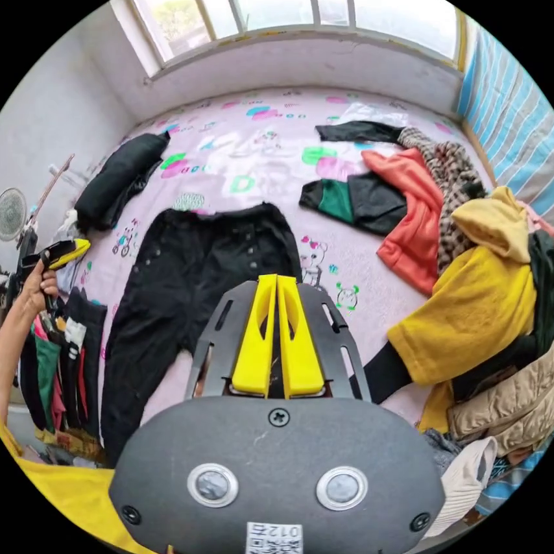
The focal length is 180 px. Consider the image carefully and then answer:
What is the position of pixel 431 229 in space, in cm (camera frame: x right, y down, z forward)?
(44.7, -13.4, 40.4)

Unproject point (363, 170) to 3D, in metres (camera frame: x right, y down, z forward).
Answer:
(0.344, -0.417, 0.603)

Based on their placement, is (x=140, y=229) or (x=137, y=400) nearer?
(x=137, y=400)

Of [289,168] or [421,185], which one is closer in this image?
[421,185]

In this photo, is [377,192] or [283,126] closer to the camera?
[377,192]

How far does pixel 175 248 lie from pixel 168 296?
171 millimetres

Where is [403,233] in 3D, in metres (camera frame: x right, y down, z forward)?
(0.370, -0.125, 0.448)

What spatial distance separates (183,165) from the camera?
0.78 m

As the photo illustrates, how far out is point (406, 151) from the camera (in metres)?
0.53

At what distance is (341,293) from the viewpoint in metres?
0.47

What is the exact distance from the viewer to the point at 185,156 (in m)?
0.81

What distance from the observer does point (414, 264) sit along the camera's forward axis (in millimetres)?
451

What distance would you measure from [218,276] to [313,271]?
272mm

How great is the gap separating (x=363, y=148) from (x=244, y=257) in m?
0.72

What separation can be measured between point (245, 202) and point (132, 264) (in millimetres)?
529

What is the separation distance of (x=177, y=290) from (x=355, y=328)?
0.53 m

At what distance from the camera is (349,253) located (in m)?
0.51

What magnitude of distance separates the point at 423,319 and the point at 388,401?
23.7cm

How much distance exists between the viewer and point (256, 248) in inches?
20.89

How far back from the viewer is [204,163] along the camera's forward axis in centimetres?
75.3

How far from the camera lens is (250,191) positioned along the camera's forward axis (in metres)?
0.64
